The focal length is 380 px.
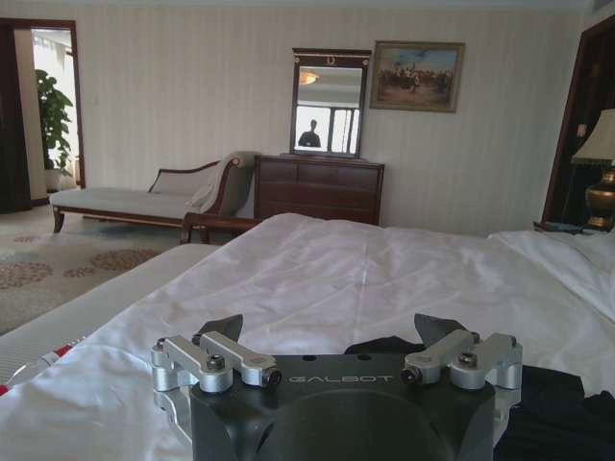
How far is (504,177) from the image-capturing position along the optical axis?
358.9 centimetres

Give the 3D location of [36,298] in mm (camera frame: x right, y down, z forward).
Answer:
(-1615, 372, 2212)

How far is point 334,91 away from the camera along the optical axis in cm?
361.9

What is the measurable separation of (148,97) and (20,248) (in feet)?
6.21

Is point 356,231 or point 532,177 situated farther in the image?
point 532,177

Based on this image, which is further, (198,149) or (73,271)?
(198,149)

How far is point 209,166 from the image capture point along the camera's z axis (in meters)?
3.89

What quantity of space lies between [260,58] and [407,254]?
119.97 inches

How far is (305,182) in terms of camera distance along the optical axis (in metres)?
3.39

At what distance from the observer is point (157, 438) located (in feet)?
1.53

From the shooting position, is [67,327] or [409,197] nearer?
[67,327]

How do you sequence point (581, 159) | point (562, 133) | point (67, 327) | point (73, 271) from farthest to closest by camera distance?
1. point (562, 133)
2. point (73, 271)
3. point (581, 159)
4. point (67, 327)

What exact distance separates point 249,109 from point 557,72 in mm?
2859

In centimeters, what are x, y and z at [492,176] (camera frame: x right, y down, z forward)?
(174.9, -56.6, 360.2)

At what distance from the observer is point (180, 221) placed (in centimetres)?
333.4

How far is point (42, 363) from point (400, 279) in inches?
34.92

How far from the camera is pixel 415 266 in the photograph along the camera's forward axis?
123.1cm

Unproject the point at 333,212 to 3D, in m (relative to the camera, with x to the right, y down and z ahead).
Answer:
(0.219, -0.203, 3.399)

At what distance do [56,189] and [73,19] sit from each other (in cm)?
233.5

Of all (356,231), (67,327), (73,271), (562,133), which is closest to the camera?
(67,327)

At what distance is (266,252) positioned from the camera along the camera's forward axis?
1276 mm

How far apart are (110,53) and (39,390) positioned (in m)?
4.33

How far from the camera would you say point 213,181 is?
3.35 m
